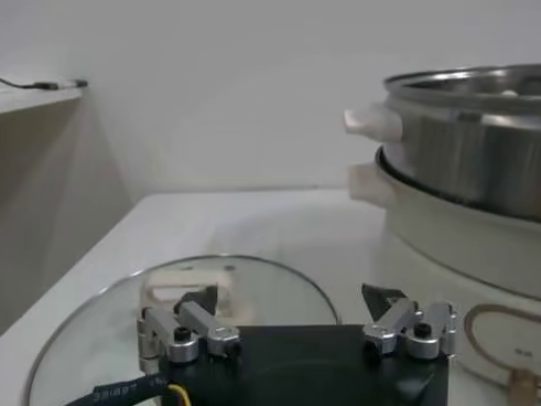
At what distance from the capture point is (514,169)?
21.8 centimetres

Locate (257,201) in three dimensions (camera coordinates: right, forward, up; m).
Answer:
(-0.025, 0.678, 0.003)

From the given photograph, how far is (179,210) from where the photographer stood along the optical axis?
660 mm

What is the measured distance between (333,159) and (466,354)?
0.461m

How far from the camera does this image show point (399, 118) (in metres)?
0.290

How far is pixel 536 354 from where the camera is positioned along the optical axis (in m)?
0.245

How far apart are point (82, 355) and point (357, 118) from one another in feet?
1.094

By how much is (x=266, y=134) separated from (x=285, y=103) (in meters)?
0.067

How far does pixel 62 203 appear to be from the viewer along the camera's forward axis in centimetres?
77.3

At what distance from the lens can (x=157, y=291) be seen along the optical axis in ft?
1.097

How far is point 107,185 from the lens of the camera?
29.49 inches

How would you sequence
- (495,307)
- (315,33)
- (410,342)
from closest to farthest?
(410,342) < (495,307) < (315,33)

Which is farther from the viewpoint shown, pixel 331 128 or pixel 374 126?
pixel 331 128

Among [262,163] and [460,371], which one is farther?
[262,163]

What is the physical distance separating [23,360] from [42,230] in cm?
54.8

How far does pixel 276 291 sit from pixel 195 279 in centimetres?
11.2

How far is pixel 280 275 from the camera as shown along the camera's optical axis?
1.438 ft

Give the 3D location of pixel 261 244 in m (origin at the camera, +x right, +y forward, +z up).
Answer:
(-0.013, 0.524, -0.059)

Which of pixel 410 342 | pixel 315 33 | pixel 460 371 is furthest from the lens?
pixel 315 33

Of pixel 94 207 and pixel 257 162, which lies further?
pixel 94 207

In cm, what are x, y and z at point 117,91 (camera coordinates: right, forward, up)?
(-28.2, 66.9, 20.6)

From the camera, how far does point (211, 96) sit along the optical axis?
66.3 cm

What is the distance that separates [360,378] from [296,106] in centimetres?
57.6
